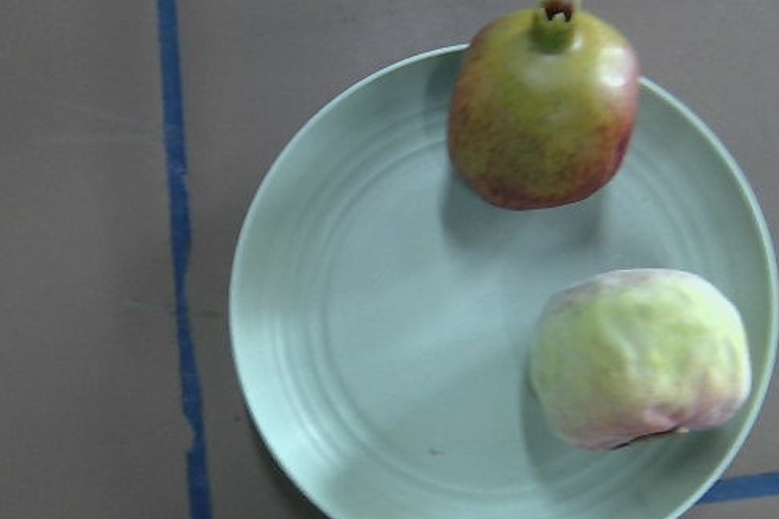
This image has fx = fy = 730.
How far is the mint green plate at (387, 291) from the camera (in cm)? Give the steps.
Physical size ≈ 22.5 cm
Opposite edges: (234, 267), (769, 368)
Size in the image = √((769 − 234)² + (368 − 267)²) = 544 px
Depth = focal length × physical size ÷ size in the image = 730 × 22.5 ÷ 544 = 30.2 cm
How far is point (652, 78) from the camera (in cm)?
34.6
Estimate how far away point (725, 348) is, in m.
0.260
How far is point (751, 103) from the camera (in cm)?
34.2
